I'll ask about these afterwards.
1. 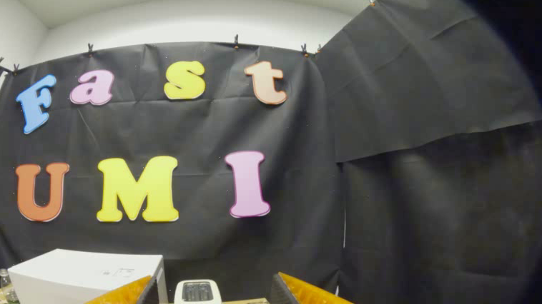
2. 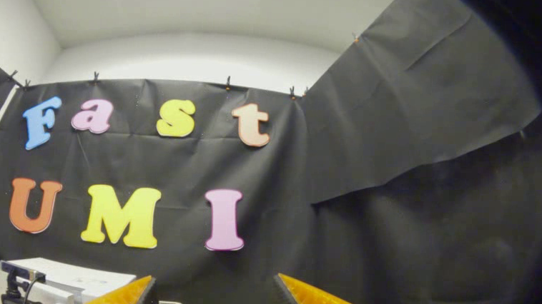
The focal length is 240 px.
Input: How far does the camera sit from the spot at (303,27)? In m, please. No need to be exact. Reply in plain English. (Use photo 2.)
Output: It's roughly 2.22m from the lens.
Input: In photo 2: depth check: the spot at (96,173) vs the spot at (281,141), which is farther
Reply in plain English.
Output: The spot at (281,141) sits farther back.
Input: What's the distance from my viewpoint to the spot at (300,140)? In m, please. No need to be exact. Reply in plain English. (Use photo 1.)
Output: Depth: 1.09m.
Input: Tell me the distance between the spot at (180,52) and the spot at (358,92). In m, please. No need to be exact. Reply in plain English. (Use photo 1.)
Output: They're about 0.91m apart.
